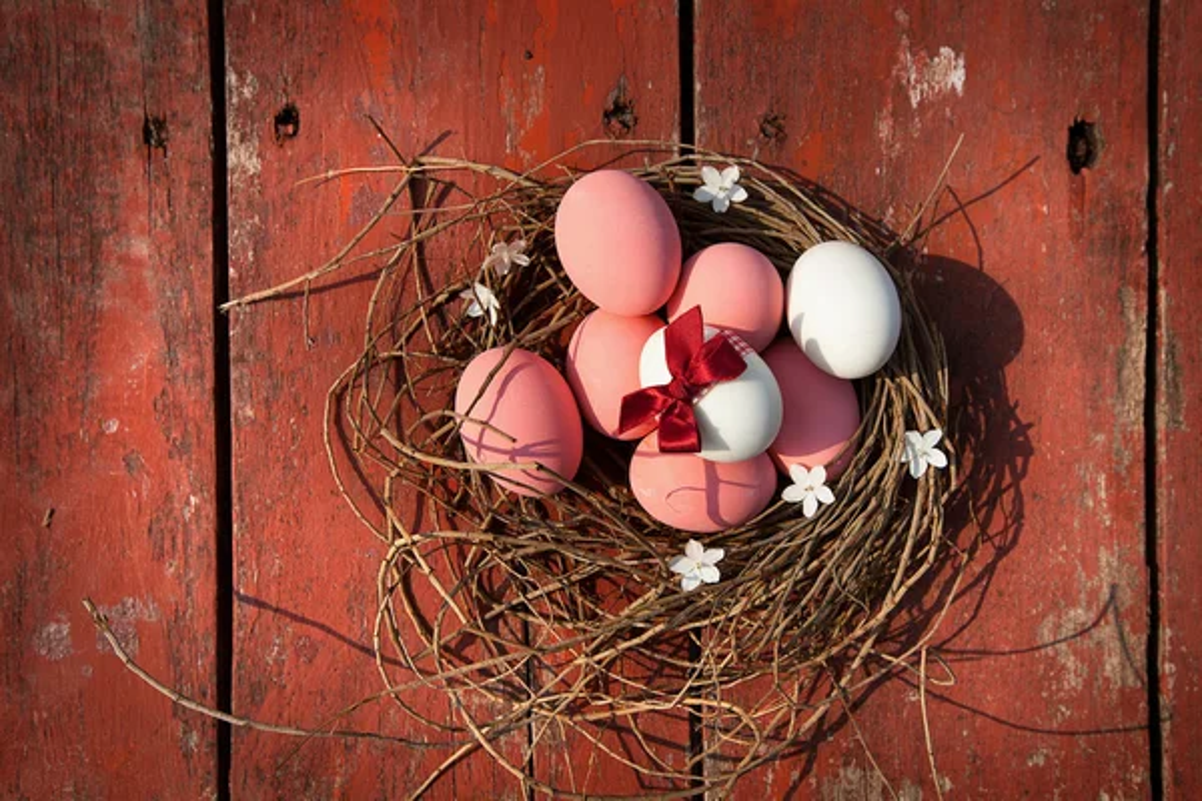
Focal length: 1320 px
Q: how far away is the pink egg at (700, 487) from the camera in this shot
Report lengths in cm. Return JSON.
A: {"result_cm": 47.3}
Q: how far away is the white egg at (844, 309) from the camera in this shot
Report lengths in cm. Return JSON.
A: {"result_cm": 47.4}
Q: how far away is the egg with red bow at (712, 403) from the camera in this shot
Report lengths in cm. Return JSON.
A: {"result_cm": 45.8}
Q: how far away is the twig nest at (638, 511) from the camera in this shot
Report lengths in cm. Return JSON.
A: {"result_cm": 50.4}
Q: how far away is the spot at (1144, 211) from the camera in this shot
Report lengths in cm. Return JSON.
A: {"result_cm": 54.2}
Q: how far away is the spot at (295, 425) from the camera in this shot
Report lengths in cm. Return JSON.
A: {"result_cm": 53.1}
